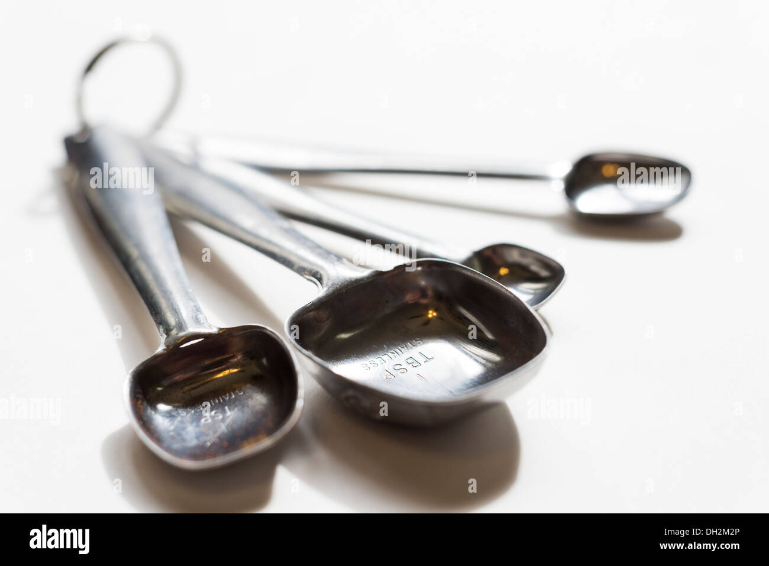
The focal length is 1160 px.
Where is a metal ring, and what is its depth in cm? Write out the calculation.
Location: (128, 41)
Edge pixels: (77, 91), (181, 68)
Size in pixels = √((181 - 77)² + (91 - 68)²) = 107 px
True size ≈ 2.2 cm
Depth = focal length · true size / size in pixels = 1160 · 2.2 / 107 = 23.9 cm
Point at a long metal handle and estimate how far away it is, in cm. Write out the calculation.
Location: (351, 160)
Edge pixels: (158, 138), (561, 175)
Size in pixels = √((561 - 158)² + (175 - 138)²) = 405 px
True size ≈ 8.2 cm
Depth = focal length · true size / size in pixels = 1160 · 8.2 / 405 = 23.5 cm
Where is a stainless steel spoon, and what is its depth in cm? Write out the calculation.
Location: (575, 180)
Edge pixels: (164, 141), (687, 187)
Size in pixels = √((687 - 164)² + (187 - 141)²) = 525 px
True size ≈ 10.5 cm
Depth = focal length · true size / size in pixels = 1160 · 10.5 / 525 = 23.2 cm
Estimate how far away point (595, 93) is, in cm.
27.4
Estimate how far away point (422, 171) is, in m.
0.232
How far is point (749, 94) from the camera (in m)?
0.270
